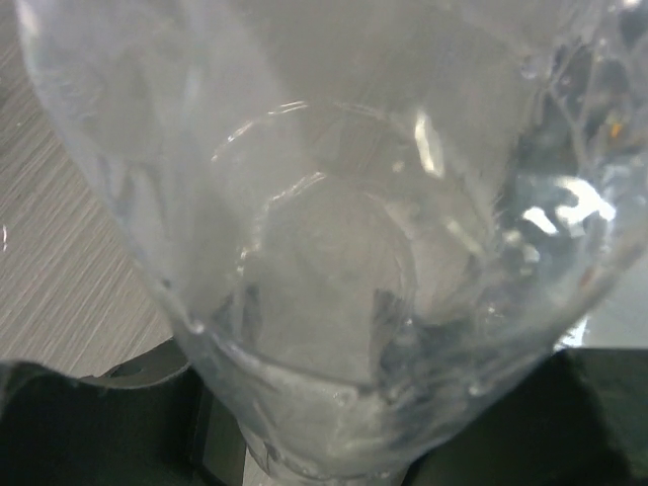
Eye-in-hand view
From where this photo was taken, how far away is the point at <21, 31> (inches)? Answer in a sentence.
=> The range from the camera to the point at <21, 31> is 15.5 inches.
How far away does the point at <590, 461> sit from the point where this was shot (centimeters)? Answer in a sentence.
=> From the lens, the point at <590, 461> is about 3.5 centimeters away.
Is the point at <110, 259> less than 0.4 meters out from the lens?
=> yes
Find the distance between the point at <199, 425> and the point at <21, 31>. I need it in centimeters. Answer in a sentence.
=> Between the point at <199, 425> and the point at <21, 31>, the distance is 49.2 centimeters.
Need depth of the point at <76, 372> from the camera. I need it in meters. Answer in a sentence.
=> The depth of the point at <76, 372> is 0.313 meters.
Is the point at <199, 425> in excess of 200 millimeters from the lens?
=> no
